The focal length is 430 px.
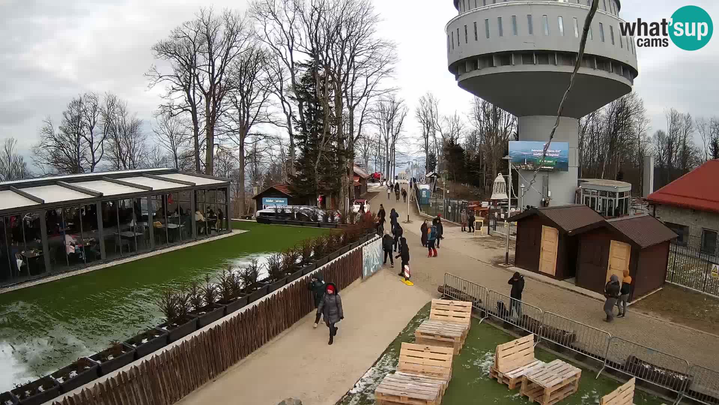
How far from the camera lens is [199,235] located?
2142cm

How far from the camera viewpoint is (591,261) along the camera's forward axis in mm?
15977

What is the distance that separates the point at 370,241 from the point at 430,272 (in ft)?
10.1

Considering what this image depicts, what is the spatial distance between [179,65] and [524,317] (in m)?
31.2

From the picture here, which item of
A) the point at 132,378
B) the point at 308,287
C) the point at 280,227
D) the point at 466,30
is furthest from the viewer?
the point at 466,30

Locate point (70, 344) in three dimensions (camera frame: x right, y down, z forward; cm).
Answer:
(-649, 319, 966)

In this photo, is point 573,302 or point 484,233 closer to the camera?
point 573,302

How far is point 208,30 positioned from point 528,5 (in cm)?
2407

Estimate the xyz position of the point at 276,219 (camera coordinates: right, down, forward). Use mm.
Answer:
(-5326, 1065, 27484)

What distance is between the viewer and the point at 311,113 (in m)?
36.2

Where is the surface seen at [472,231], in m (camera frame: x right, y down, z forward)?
(7.50, 1.95, 28.47)

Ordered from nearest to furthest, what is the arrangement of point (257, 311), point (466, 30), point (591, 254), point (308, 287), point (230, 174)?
point (257, 311)
point (308, 287)
point (591, 254)
point (466, 30)
point (230, 174)

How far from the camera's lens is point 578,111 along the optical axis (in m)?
36.8

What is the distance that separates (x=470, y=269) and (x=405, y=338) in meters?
7.91

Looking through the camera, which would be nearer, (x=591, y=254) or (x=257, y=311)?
(x=257, y=311)

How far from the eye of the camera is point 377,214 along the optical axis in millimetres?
30375

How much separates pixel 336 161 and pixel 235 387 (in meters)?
27.2

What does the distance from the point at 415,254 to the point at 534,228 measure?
5937mm

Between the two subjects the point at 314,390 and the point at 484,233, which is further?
the point at 484,233

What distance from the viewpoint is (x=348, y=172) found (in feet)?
131

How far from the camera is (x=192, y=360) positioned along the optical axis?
8.82 m

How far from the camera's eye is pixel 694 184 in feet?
76.8

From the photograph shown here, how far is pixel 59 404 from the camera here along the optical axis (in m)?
6.19
